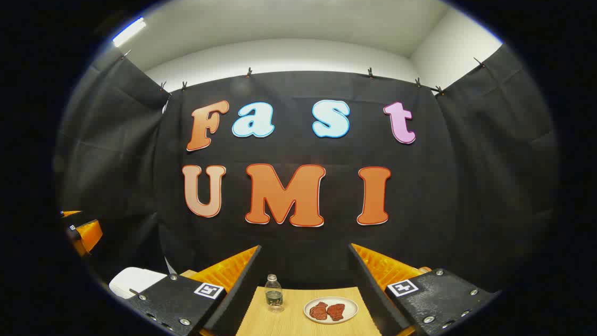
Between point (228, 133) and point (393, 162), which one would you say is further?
point (228, 133)

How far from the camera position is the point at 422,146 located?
750 mm

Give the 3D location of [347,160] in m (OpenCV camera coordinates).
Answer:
(0.231, -0.043, 0.776)

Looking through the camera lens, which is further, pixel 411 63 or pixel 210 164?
pixel 411 63

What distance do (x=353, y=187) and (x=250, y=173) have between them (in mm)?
490

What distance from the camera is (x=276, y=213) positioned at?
0.761m

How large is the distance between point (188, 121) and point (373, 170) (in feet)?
3.712

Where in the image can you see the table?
[291,328]

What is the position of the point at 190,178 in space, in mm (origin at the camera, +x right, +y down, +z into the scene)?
(-621, 62, 833)

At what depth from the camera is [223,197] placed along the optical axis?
794 millimetres

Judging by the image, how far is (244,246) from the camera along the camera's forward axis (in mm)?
754

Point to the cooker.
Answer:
(135, 280)

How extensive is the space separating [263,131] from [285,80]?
0.395m

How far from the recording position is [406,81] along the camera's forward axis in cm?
82.5

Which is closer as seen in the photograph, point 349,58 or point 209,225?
point 209,225

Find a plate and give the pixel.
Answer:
[331,310]

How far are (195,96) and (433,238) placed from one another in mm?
1802

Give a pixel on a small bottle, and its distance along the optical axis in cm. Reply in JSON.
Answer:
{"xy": [274, 293], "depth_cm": 43.1}

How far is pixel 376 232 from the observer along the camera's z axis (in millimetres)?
712

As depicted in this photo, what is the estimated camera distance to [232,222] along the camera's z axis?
0.776 metres

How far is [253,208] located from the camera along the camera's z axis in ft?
2.532
